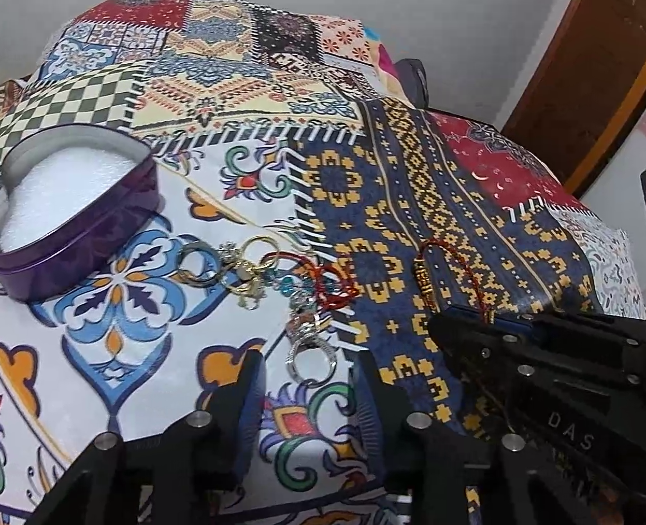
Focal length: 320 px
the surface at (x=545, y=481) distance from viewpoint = 46 mm
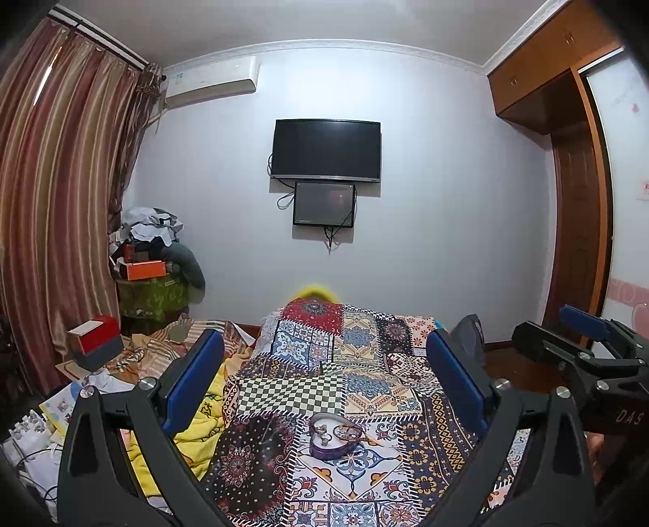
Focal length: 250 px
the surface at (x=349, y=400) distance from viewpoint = 490 mm
